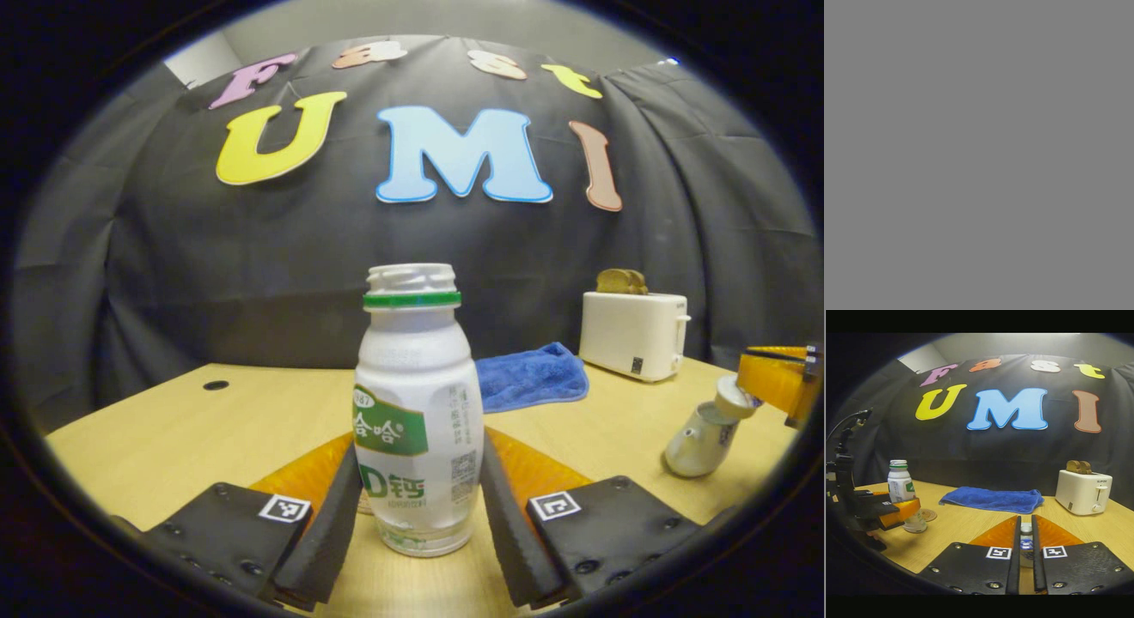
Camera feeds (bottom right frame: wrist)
**I want to know how far the round coaster at [929, 514] is from the camera.
1: 105 millimetres
2: 189 millimetres
3: 59 millimetres
4: 341 millimetres**
4: 341 millimetres

**In this picture, how far from the camera is pixel [1080, 517]?
1: 287 millimetres
2: 163 millimetres**
1: 287 millimetres

**In this picture, how far from the camera is pixel [966, 395]?
1: 1016 millimetres
2: 645 millimetres**
2: 645 millimetres

**What's the camera depth reading for pixel [956, 405]?
1: 2828 millimetres
2: 317 millimetres
3: 1364 millimetres
4: 658 millimetres**
4: 658 millimetres

**Give the 3D distance separating the round coaster at [929, 514] and pixel [1083, 515].
1: 910 millimetres
2: 453 millimetres
3: 226 millimetres**
2: 453 millimetres

